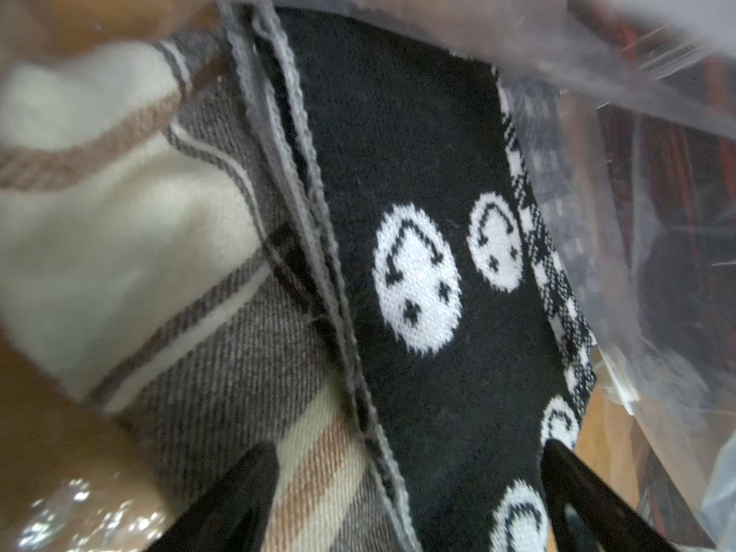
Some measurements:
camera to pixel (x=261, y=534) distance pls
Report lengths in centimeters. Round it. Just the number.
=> 9
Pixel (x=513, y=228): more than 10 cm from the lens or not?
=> Yes
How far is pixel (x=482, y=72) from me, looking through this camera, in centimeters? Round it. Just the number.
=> 20
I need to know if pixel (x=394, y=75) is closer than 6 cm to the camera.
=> No
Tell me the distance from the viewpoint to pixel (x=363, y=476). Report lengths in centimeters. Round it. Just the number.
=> 12
